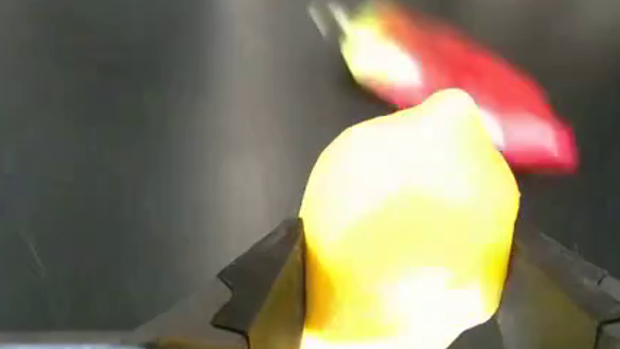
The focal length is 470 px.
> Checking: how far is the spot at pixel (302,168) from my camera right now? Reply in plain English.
The camera is 22.3 cm from the spot at pixel (302,168).
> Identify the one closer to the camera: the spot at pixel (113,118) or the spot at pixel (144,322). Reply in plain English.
The spot at pixel (144,322), it seems.
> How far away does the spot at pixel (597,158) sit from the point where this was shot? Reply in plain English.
Close to 24.8 cm.
